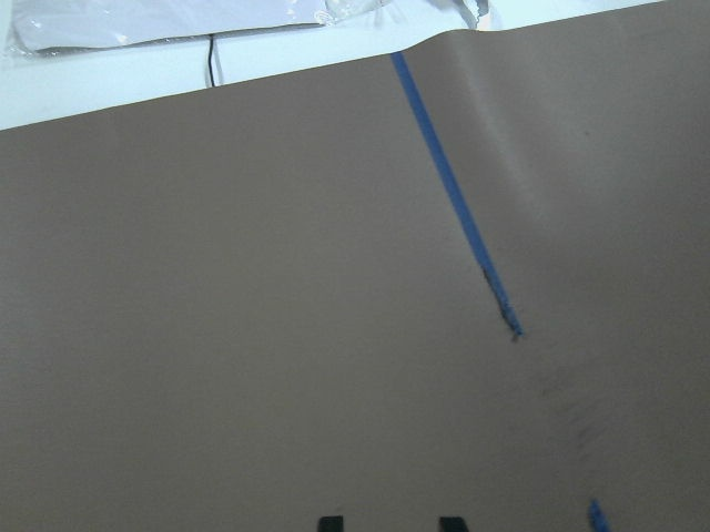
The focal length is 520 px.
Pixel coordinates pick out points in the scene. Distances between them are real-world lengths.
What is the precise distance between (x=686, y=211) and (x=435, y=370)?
0.23 m

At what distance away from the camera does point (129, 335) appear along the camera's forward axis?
0.34 m

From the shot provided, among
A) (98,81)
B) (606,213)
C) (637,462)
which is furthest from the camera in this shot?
(98,81)

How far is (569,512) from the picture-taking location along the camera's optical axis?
311 millimetres

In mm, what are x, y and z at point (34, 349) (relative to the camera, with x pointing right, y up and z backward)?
(-209, -53, -336)

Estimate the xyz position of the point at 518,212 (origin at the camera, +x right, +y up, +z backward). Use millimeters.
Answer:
(121, 42, -384)

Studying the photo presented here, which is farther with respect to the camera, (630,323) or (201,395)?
(630,323)

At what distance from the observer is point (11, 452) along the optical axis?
31.3cm

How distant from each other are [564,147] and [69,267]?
377 millimetres

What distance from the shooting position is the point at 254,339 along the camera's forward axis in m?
0.34

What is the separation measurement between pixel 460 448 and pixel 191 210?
247 millimetres

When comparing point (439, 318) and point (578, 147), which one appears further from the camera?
point (578, 147)

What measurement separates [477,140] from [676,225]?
0.16 metres

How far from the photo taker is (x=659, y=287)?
366mm

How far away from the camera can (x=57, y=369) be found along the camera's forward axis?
13.05 inches

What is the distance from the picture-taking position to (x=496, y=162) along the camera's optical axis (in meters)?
0.40

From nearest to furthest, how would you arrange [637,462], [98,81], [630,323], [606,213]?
[637,462] < [630,323] < [606,213] < [98,81]

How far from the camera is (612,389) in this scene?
0.34m

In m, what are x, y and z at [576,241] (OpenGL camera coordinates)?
(0.161, 0.020, -0.377)

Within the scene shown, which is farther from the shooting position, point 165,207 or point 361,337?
point 165,207

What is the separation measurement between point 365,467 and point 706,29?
477 mm

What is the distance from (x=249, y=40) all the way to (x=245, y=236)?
0.26m

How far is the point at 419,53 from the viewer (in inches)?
17.13
